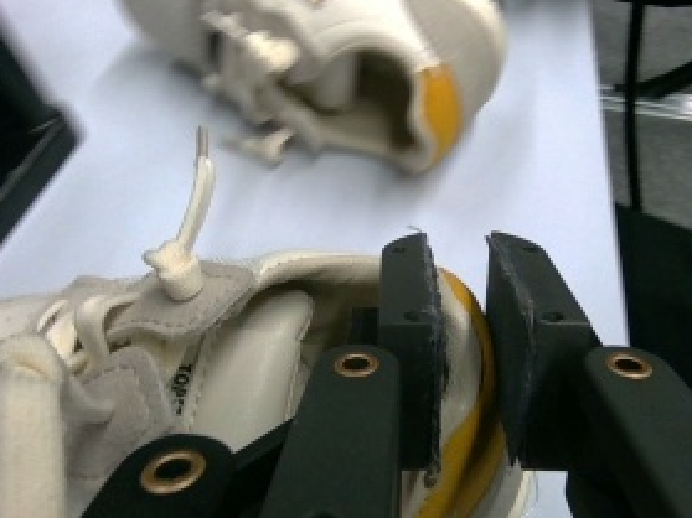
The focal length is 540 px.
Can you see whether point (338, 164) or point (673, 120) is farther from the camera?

point (673, 120)

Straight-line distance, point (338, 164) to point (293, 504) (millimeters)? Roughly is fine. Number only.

178

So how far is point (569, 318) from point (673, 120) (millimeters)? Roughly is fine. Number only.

1281

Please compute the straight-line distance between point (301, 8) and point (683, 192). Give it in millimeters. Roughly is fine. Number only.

1064

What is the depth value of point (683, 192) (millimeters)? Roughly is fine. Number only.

993

